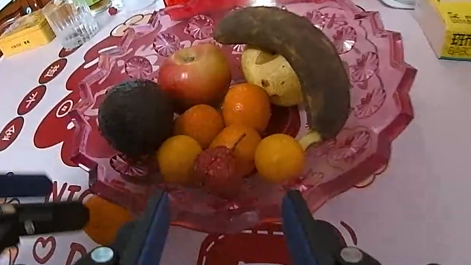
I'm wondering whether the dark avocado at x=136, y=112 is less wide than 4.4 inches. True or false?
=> True
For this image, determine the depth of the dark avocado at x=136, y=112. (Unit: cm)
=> Close to 19.0 centimetres.
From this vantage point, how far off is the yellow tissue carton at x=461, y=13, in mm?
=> About 236 millimetres from the camera.
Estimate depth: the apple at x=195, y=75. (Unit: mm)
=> Roughly 245 millimetres.
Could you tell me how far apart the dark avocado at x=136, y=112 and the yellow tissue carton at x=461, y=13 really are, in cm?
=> Estimated: 34.1 centimetres.
